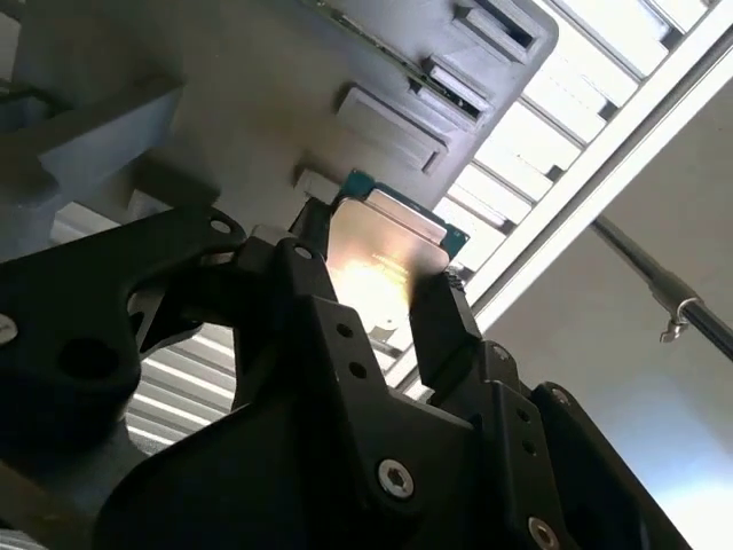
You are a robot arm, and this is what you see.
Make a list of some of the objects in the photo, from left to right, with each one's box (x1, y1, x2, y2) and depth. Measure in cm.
- white slatted metal frame: [52, 0, 733, 449], 23.4 cm
- black metal rod: [592, 215, 661, 283], 52.0 cm
- black metal rod: [683, 302, 733, 361], 37.4 cm

